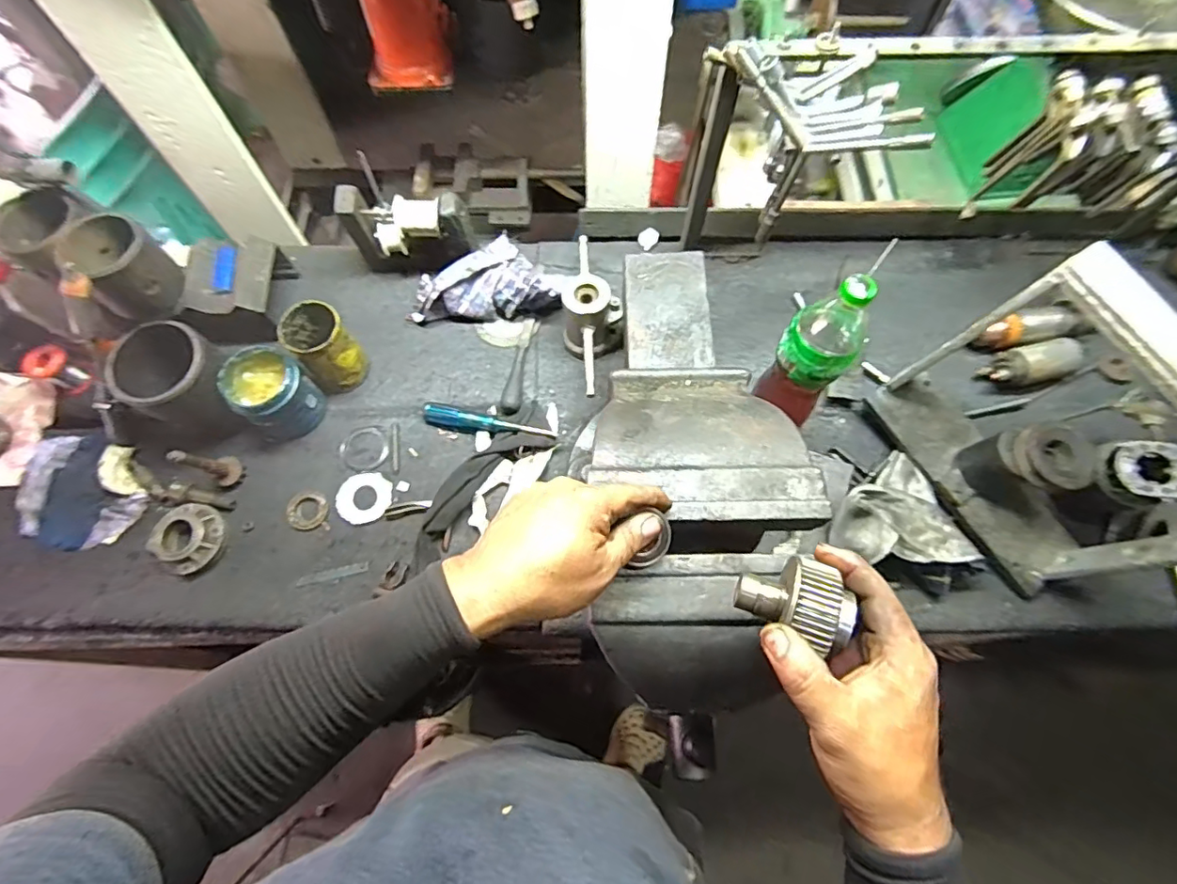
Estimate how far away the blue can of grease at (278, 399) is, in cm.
75.1
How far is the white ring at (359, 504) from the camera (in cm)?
74.4
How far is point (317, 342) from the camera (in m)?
0.722
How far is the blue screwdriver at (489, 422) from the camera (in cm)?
76.4
